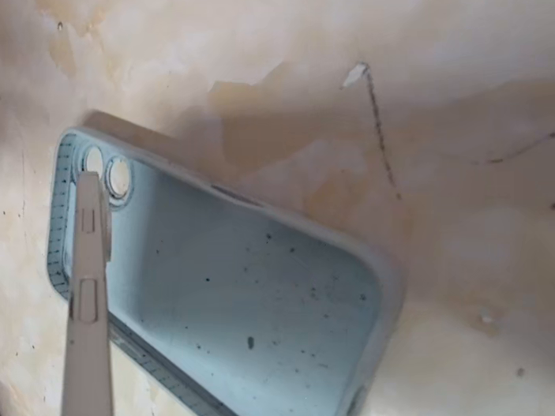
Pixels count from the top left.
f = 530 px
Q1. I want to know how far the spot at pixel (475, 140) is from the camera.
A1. Close to 144 millimeters.

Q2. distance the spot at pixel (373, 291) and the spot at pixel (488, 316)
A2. About 25 millimeters, straight-line.

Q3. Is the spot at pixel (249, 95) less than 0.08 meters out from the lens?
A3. no

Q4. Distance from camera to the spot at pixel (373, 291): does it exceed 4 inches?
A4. yes

